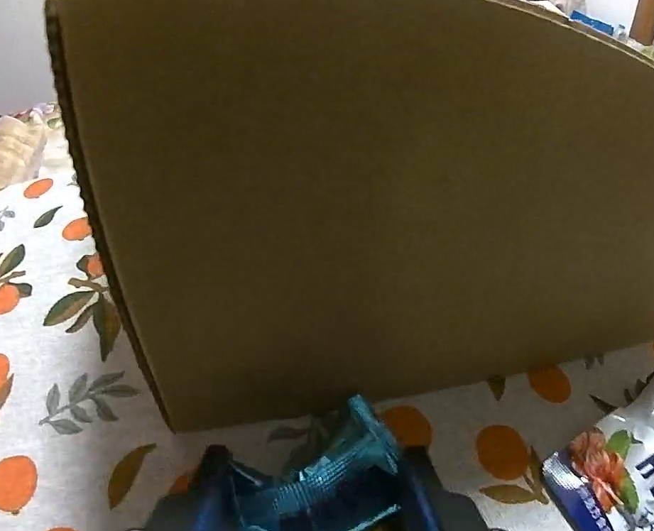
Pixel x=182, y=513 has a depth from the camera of 0.078 m.
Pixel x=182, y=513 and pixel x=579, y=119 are 0.116 m apart.
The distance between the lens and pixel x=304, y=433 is 0.129 m.
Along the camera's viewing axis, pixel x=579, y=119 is 0.074 m out.
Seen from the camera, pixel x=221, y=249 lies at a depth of 0.079 m.
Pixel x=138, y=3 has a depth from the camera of 0.046 m.
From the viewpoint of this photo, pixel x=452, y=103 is 0.068 m away.
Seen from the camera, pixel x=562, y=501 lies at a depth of 0.114 m.
